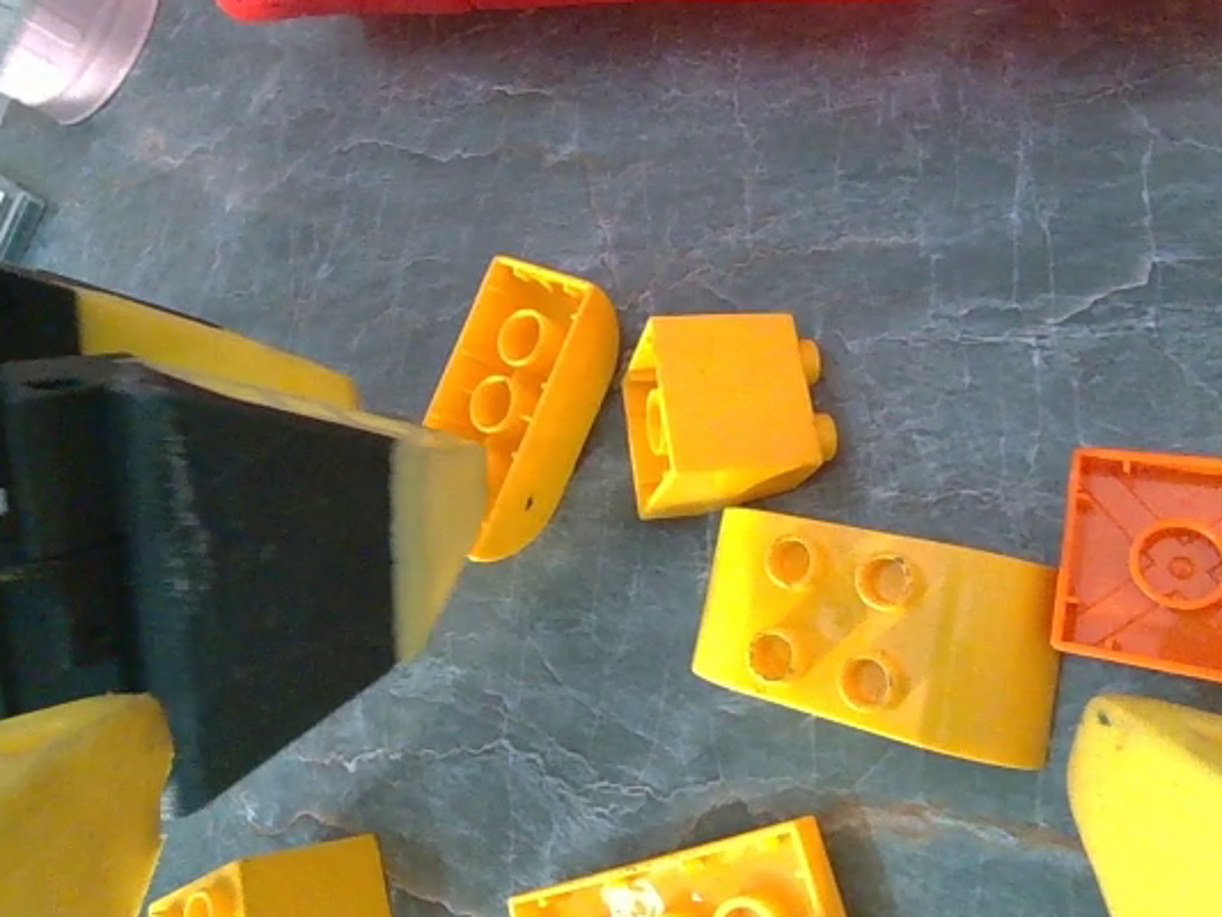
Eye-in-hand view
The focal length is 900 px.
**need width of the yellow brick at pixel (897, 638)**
3.1 centimetres

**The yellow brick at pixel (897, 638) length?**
5.9 centimetres

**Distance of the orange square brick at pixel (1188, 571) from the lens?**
13.2 centimetres

